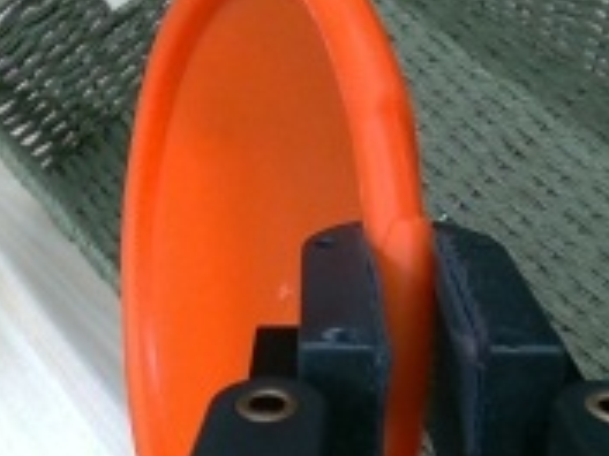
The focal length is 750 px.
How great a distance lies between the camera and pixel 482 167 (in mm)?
396

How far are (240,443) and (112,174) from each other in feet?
1.271

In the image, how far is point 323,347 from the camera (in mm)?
75

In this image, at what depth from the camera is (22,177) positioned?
30.5 centimetres

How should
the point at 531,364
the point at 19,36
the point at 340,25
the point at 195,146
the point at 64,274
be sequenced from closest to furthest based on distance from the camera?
the point at 531,364, the point at 340,25, the point at 195,146, the point at 19,36, the point at 64,274

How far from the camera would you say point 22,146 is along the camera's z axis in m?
0.409

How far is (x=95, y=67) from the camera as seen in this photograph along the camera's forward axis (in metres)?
0.413

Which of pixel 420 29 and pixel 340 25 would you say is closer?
pixel 340 25

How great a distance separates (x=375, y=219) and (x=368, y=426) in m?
0.030

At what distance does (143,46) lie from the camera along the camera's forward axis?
1.397 feet

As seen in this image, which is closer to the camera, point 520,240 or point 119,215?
point 520,240

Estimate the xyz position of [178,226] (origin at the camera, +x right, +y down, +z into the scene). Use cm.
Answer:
(-4.1, -0.1, 25.0)

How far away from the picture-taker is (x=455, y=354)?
81 millimetres

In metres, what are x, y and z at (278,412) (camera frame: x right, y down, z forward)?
(-0.002, 0.017, 0.070)

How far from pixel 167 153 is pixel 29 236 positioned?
0.219 meters

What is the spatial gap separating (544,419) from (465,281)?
0.019m

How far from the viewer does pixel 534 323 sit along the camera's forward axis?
0.252 ft

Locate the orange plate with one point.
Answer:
[257, 177]
